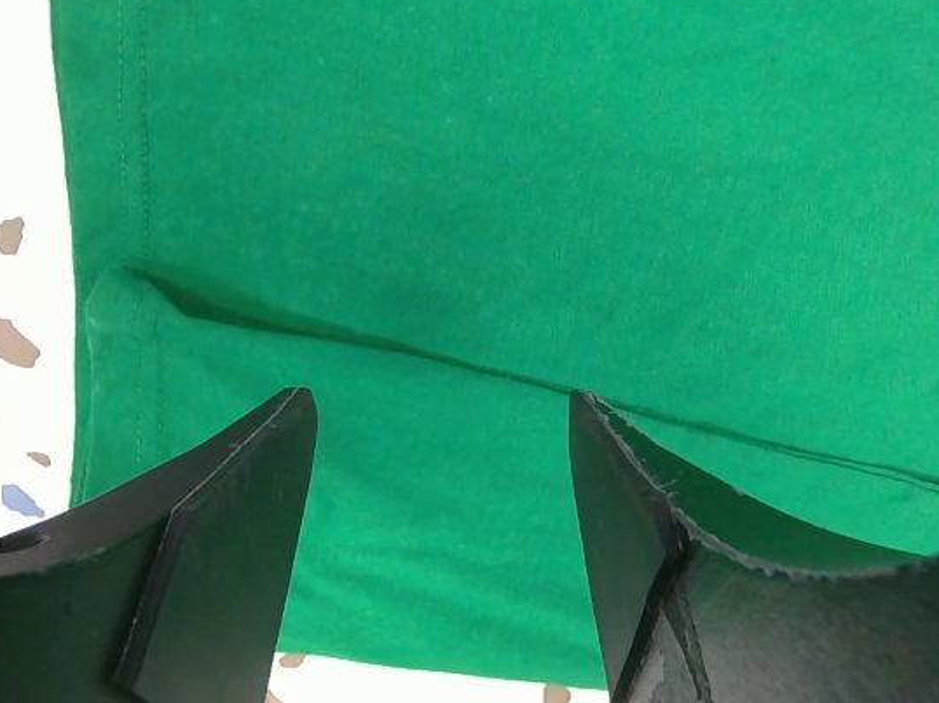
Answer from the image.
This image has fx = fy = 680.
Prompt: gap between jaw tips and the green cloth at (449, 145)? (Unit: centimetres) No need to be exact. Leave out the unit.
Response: 8

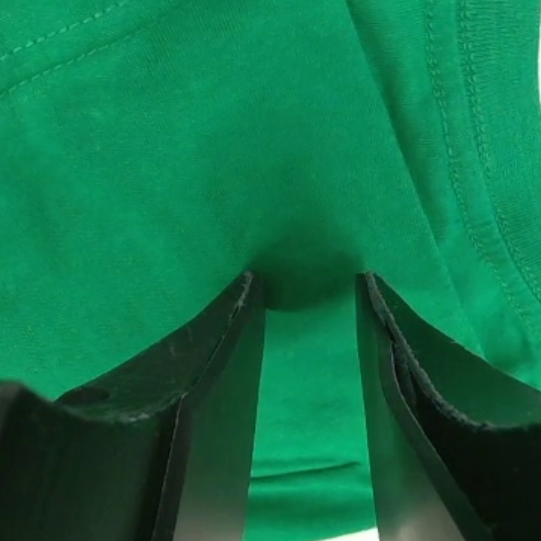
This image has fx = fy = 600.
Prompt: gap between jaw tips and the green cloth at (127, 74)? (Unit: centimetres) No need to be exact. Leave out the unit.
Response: 7

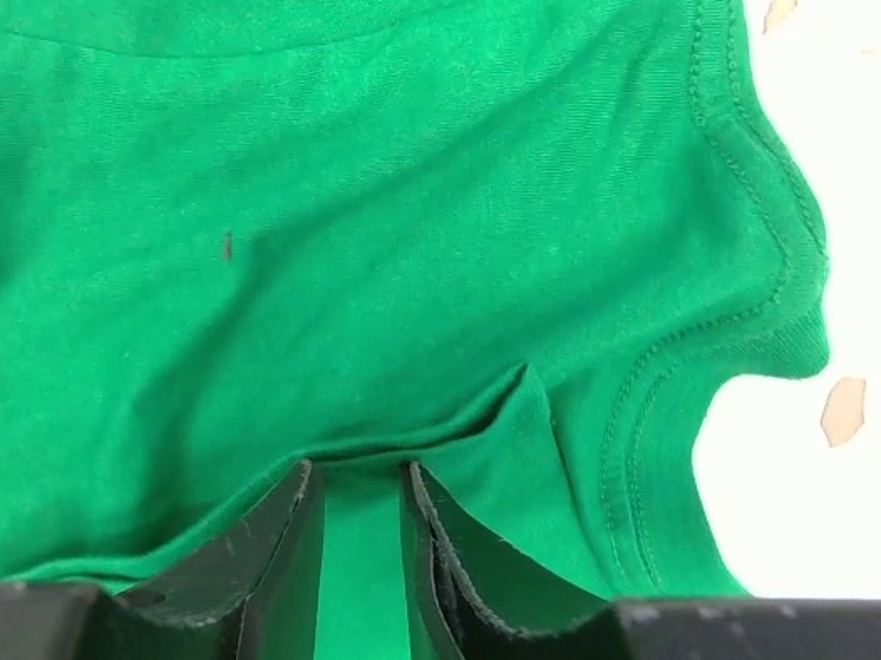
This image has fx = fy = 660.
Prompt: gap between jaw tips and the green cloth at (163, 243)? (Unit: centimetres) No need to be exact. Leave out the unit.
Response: 7

